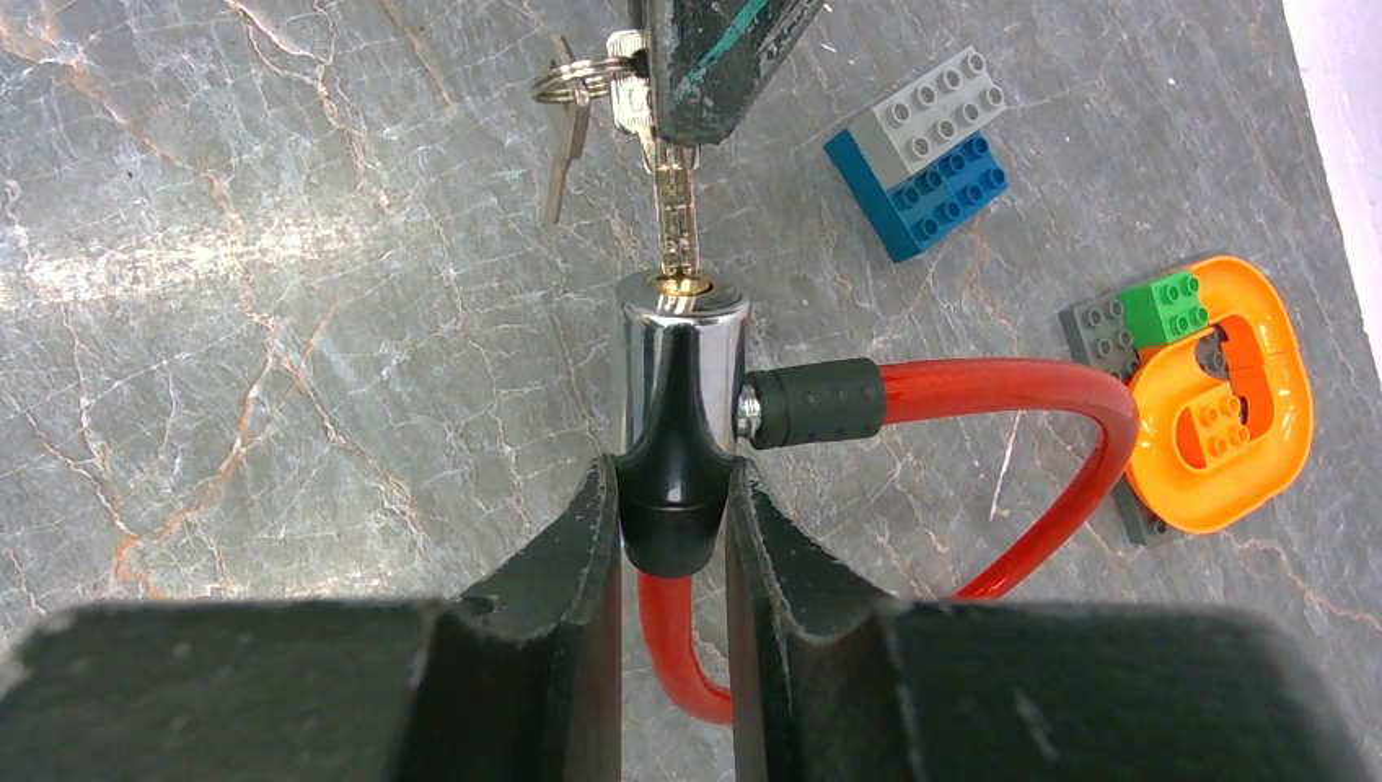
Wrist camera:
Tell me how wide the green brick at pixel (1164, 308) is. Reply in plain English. 4 centimeters
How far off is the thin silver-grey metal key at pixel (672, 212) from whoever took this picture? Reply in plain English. It's about 12 centimeters away.
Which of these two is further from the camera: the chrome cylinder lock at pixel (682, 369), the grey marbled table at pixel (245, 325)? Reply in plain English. The farther one is the grey marbled table.
